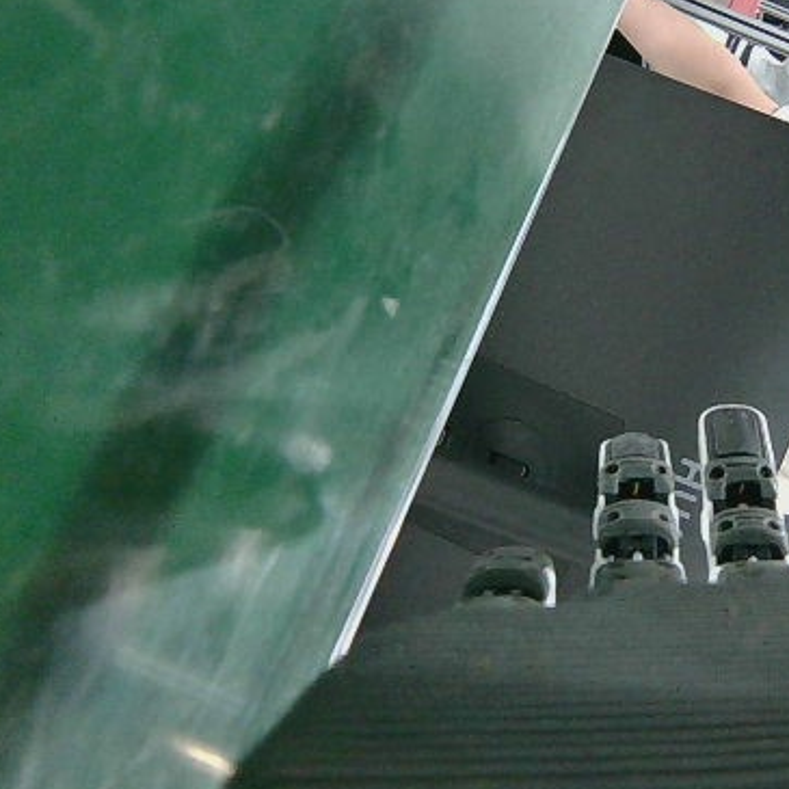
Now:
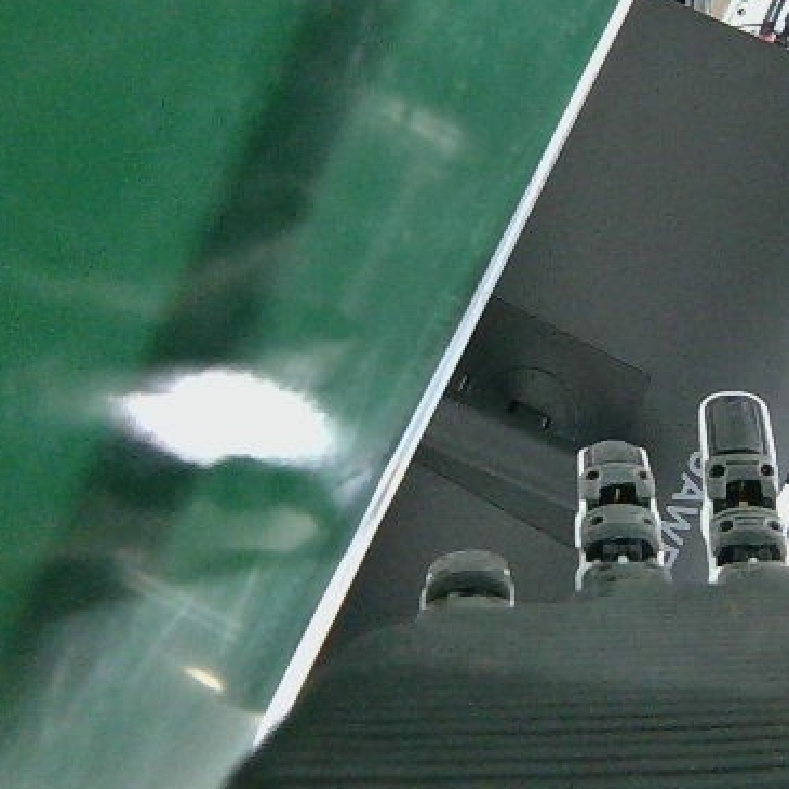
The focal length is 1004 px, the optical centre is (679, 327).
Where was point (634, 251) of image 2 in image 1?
[607, 302]
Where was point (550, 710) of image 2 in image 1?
on the gripper
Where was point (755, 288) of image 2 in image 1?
[725, 332]
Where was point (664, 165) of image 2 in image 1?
[632, 219]
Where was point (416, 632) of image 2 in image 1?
on the gripper
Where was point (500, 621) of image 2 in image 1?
on the gripper
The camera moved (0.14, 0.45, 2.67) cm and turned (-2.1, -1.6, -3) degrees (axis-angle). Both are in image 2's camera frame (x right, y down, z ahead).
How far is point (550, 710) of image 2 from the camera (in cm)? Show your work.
In image 1: it moves with the camera, so can't triangulate
Estimated depth ≈ 6.9 cm
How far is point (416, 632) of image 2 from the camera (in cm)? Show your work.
In image 1: it moves with the camera, so can't triangulate
Estimated depth ≈ 8.0 cm
